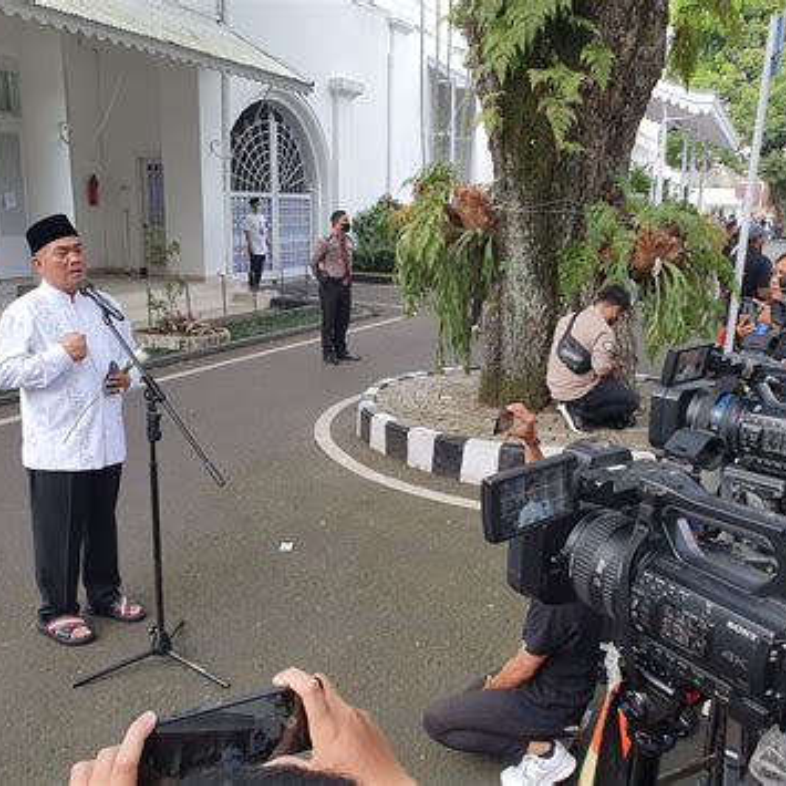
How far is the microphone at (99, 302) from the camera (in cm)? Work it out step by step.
Edges: (84, 284), (121, 321)
Real size across the line of sight ≈ 21.2 cm
Size in the image = √((121 - 84)² + (321 - 284)²) = 52 px
Focal length ≈ 800 px
Distance = focal length × real size / size in the image = 800 × 21.2 / 52 = 326.2 cm
